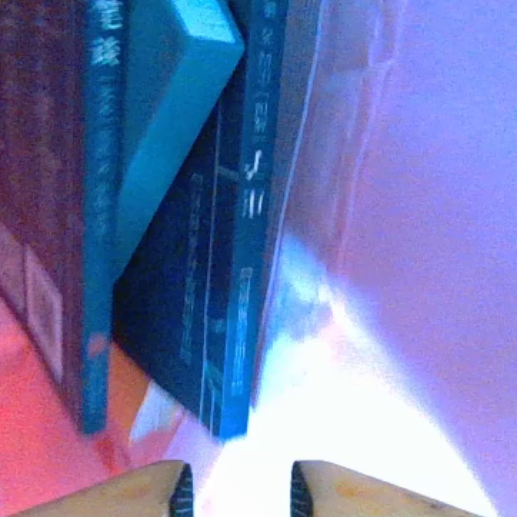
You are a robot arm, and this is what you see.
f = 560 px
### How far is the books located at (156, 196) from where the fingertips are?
The gap is 7.7 centimetres.

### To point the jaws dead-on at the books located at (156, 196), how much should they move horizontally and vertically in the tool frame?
You'd move 2.1 centimetres to the left and 2.9 centimetres up.

